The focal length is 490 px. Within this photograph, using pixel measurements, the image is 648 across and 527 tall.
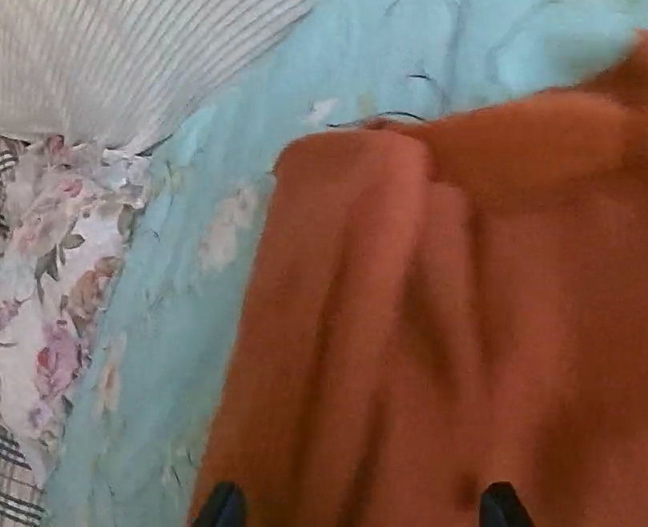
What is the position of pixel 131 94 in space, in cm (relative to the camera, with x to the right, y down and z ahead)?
(-19.2, -17.8, 45.3)

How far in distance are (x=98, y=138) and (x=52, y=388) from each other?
307 mm

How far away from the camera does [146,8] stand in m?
0.342

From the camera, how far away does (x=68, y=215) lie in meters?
0.546

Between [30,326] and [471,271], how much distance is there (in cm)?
55.0

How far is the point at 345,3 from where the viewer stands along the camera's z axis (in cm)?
28.8

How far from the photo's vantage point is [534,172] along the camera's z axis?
0.143 m

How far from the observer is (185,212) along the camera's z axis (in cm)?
39.9

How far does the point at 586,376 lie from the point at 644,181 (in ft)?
0.193

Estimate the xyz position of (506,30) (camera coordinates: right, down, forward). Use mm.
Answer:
(74, -104, 186)

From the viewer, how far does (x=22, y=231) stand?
1.845ft

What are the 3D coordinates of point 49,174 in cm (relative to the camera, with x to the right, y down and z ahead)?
(-37.4, -14.0, 59.8)

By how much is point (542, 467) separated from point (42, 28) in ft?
1.633

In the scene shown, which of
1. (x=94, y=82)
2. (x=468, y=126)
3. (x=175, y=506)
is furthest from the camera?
(x=94, y=82)

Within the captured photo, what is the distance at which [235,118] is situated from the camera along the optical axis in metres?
0.375

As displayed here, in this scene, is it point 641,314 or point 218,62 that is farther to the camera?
point 218,62

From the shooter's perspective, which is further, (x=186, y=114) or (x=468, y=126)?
(x=186, y=114)

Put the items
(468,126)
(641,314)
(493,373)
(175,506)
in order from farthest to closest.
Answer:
(175,506)
(468,126)
(493,373)
(641,314)

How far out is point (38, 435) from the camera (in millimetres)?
517

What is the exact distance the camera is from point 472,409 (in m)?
0.127

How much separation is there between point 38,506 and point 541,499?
0.656m

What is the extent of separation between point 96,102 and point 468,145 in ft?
1.486
